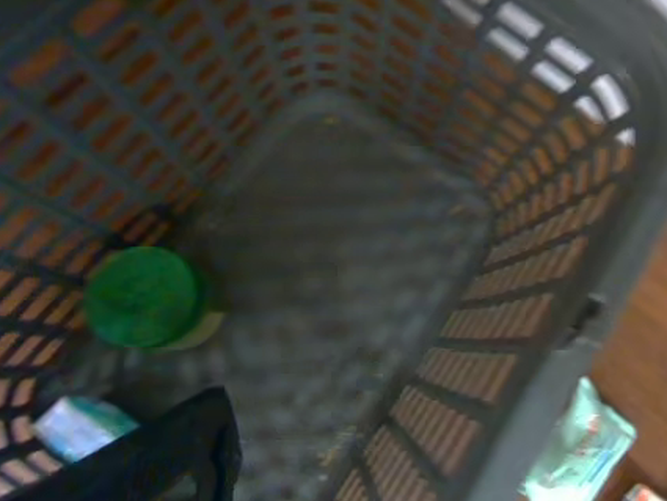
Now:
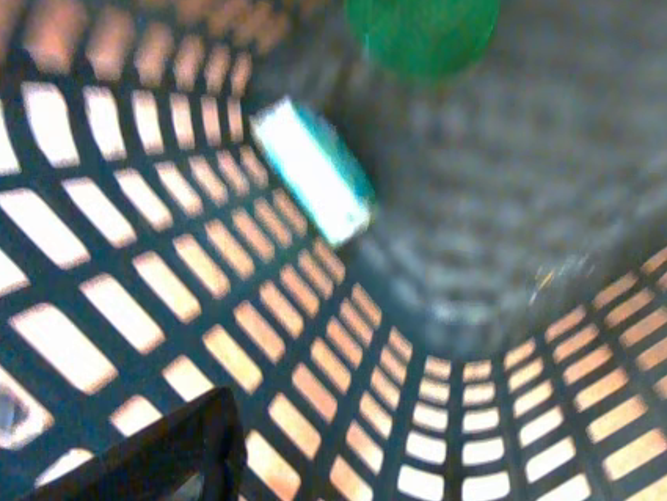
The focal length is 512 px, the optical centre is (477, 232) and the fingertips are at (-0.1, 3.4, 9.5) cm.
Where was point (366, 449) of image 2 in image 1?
out of view
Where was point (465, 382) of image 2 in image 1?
out of view
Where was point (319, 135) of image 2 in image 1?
[96, 415]
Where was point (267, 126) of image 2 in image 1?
[45, 423]
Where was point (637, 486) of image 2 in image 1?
out of view
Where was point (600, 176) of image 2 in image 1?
[341, 362]
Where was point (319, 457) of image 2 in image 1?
out of view
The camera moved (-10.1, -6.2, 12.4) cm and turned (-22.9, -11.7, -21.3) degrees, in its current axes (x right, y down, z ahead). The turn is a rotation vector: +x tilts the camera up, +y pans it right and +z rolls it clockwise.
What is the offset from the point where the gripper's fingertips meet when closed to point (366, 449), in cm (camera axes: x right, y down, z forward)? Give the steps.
In image 1: out of view, so can't triangulate
Estimated depth: about 22.6 cm
Right of the camera = (x - centre x) * depth / focal length = (366 - 477) * 22.6 / 512 = -4.9 cm
Down from the camera = (y - centre y) * depth / focal length = (449 - 232) * 22.6 / 512 = 9.6 cm
Offset = (right, down, depth) - fingertips = (-4.9, 9.6, 22.6) - (-0.1, 3.4, 9.5) = (-4.8, 6.2, 13.1) cm
Between the fingers? no
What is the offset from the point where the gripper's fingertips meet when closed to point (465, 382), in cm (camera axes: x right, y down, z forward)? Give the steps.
In image 1: out of view, so can't triangulate
Estimated depth: about 31.3 cm
Right of the camera = (x - centre x) * depth / focal length = (465 - 477) * 31.3 / 512 = -0.7 cm
Down from the camera = (y - centre y) * depth / focal length = (382 - 232) * 31.3 / 512 = 9.2 cm
Offset = (right, down, depth) - fingertips = (-0.7, 9.2, 31.3) - (-0.1, 3.4, 9.5) = (-0.6, 5.8, 21.8) cm
Between the fingers? no
